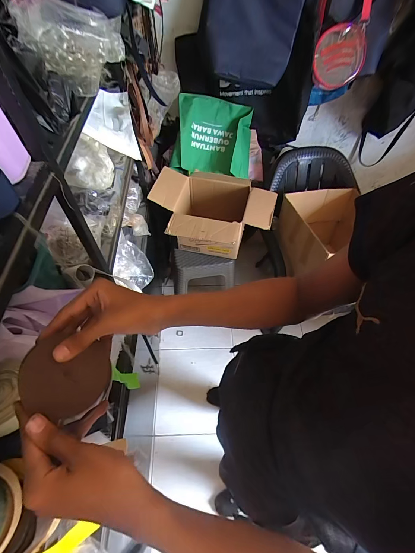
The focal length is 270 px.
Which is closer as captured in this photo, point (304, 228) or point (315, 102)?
point (304, 228)

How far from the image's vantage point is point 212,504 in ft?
3.54

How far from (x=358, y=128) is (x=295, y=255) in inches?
36.09

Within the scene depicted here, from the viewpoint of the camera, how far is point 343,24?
1.05 meters

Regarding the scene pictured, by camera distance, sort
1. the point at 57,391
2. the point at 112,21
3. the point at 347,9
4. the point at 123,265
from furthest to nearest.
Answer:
the point at 347,9
the point at 123,265
the point at 112,21
the point at 57,391

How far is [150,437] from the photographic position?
1.21 meters

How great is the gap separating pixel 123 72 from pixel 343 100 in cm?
118.2

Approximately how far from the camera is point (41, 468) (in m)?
0.22

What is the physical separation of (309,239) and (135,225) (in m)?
0.68

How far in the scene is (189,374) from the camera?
4.440 ft

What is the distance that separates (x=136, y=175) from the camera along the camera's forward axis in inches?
40.75

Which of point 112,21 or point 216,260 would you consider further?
point 216,260

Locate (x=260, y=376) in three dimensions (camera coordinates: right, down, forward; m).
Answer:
(0.087, 0.162, 0.433)

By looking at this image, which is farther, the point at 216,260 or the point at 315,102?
the point at 315,102

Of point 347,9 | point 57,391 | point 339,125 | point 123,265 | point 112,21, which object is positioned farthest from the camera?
point 339,125

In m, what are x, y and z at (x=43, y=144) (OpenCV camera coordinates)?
(-0.215, -0.173, 0.349)

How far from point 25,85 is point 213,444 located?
4.402 feet

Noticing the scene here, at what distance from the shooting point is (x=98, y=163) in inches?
23.42

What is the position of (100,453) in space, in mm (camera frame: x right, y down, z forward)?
(-95, 157, 235)

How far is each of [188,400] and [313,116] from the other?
1.63 m

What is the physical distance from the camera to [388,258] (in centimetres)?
24.9

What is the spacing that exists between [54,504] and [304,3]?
1521 millimetres

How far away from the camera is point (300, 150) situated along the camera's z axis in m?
1.30
